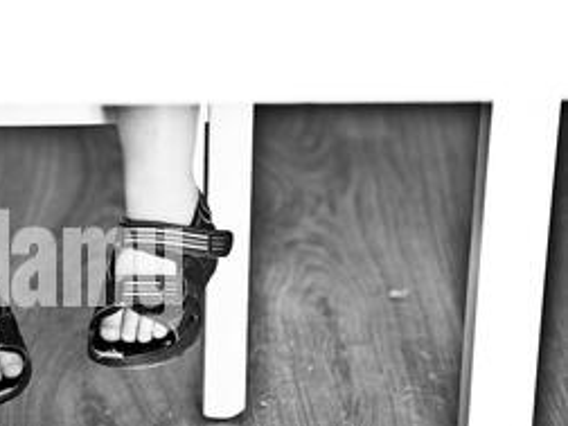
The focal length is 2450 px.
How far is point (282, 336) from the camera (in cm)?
180.9
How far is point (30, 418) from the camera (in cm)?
167.1
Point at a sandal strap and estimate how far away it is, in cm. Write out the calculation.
Pixel: (176, 240)
Opposite edges: (120, 233), (233, 244)
Apparent size = sqrt((233 - 120)**2 + (244 - 233)**2) = 114 px
True size ~ 7.0 cm
Distance = focal length * true size / apparent size = 2450 * 7.0 / 114 = 150.4 cm
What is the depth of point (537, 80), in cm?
114.0
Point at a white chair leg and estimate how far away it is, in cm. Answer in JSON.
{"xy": [506, 285], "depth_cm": 153.1}
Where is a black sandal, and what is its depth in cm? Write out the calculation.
Pixel: (161, 289)
Opposite edges: (116, 366), (208, 203)
Apparent size = sqrt((208 - 116)**2 + (366 - 203)**2) = 187 px
True size ~ 11.7 cm
Distance = focal length * true size / apparent size = 2450 * 11.7 / 187 = 153.3 cm
